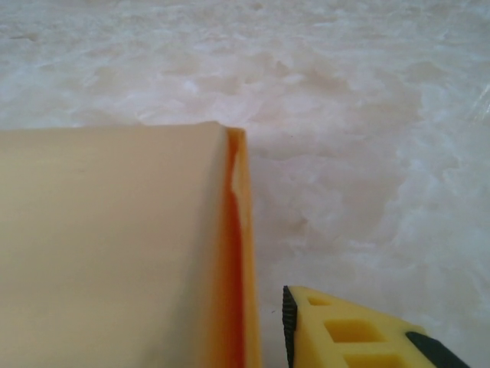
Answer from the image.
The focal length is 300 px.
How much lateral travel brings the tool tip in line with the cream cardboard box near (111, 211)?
Something like 0.067 meters to the left.
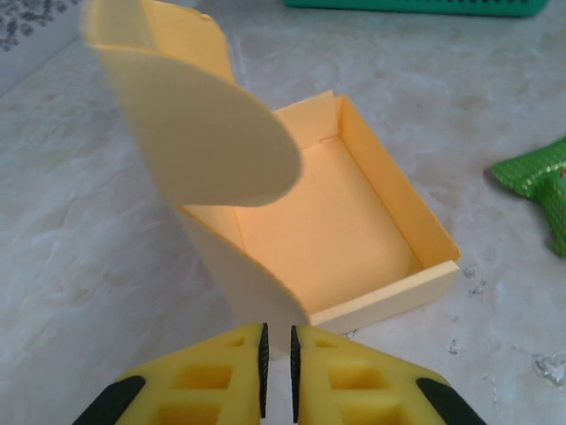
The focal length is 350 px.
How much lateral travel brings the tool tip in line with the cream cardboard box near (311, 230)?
Something like 0.022 meters to the right.
